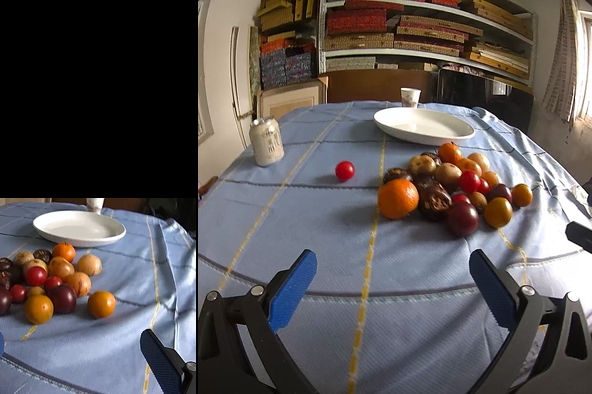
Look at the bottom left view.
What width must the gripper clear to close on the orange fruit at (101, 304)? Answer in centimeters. ~3.8 cm
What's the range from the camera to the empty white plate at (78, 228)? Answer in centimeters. ~50.0 cm
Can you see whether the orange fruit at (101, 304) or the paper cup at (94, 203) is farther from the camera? The paper cup
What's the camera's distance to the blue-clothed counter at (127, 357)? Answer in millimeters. ~179 mm
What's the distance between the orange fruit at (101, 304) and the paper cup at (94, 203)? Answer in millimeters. ~516 mm
